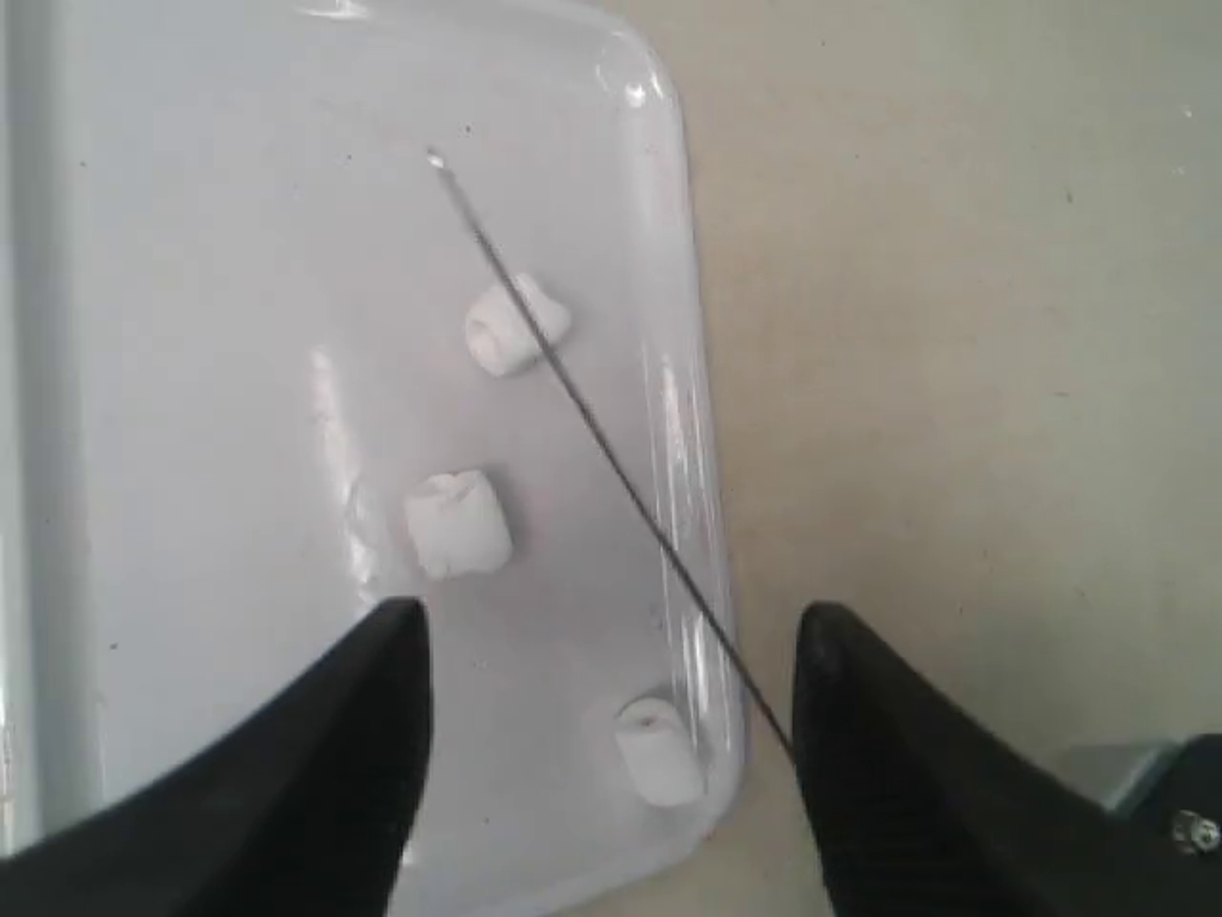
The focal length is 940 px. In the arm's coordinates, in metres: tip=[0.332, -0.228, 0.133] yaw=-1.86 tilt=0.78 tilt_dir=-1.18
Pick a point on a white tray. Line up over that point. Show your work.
White tray: at (249, 272)
Going straight down, the gripper lands at: (265, 592)
Gap right in the image ≈ -0.006 m
Gap up in the image ≈ 0.079 m
Image right, in the arm's axes = (cos(yaw), sin(yaw)) = (cos(-1.86), sin(-1.86)) = (-0.285, -0.958)
Image up, in the arm's axes = (-sin(yaw), cos(yaw)) = (0.958, -0.285)
Move = gap right × image right + gap up × image up = -0.006 × (-0.285, -0.958) + 0.079 × (0.958, -0.285) = (0.077, -0.017) m
Target = tip + move = (0.332, -0.228) + (0.077, -0.017) = (0.409, -0.245) m
Length of the move = √(0.077² + (-0.017)²) = 0.079 m
Lined up to begin with (within 0.02 m)? 0.079 ≥ 0.02, so no
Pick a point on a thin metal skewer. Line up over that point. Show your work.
Thin metal skewer: at (447, 176)
Going straight down, the gripper lands at: (265, 592)
Gap right in the image ≈ 0.048 m
Gap up in the image ≈ 0.116 m
Image right, in the arm's axes = (cos(yaw), sin(yaw)) = (cos(-1.86), sin(-1.86)) = (-0.285, -0.958)
Image up, in the arm's axes = (-sin(yaw), cos(yaw)) = (0.958, -0.285)
Move = gap right × image right + gap up × image up = 0.048 × (-0.285, -0.958) + 0.116 × (0.958, -0.285) = (0.097, -0.079) m
Target = tip + move = (0.332, -0.228) + (0.097, -0.079) = (0.429, -0.307) m
Length of the move = √(0.097² + (-0.079)²) = 0.125 m
Lined up to begin with (within 0.02 m)? 0.125 ≥ 0.02, so no
